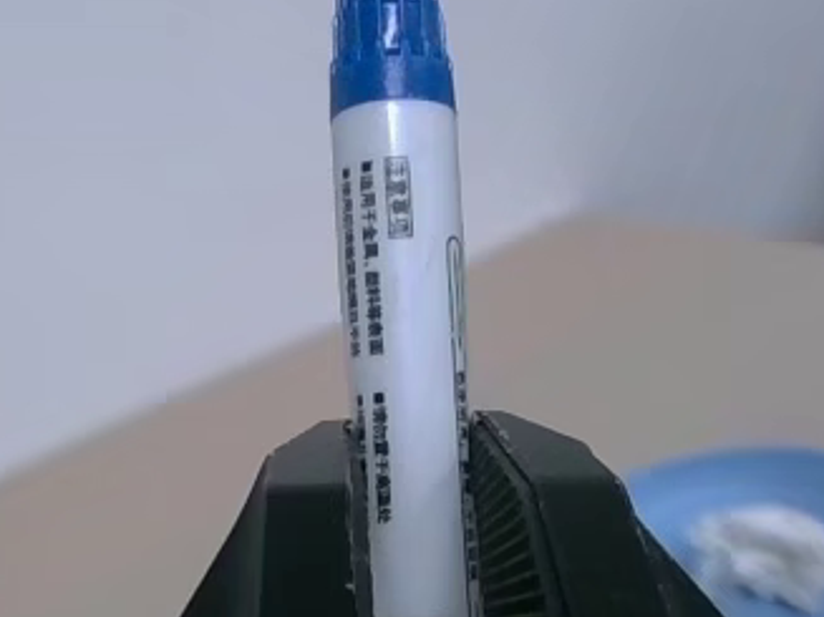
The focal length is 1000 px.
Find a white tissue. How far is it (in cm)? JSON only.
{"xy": [772, 552], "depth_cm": 40.3}
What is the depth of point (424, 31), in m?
0.101
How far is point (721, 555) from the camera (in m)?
0.411
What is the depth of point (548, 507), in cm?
7.5
